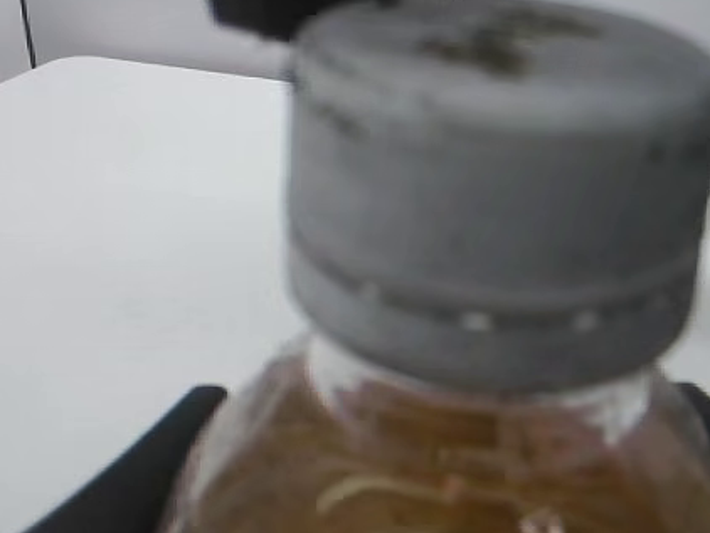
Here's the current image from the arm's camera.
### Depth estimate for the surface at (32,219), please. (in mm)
474mm, roughly.

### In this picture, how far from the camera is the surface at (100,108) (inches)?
I'd say 24in.

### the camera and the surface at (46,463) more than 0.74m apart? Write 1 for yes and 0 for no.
0

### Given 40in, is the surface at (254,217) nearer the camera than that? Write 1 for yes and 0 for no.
1

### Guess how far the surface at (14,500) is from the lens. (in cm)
Close to 30cm.

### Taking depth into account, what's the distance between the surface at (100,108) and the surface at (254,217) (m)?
I get 0.21m.

